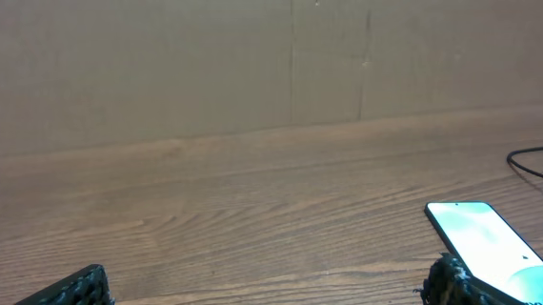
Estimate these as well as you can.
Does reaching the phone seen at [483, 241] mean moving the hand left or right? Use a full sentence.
To bring the tool in line with the phone seen at [483, 241], nudge it right.
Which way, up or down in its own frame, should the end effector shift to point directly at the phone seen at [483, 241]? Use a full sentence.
For pointing at the phone seen at [483, 241], the required vertical shift in gripper coordinates is down.
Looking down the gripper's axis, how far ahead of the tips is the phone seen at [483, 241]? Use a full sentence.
Projected onto the approach axis, the distance from the fingertips to the phone seen at [483, 241] comes to 7.2 in.
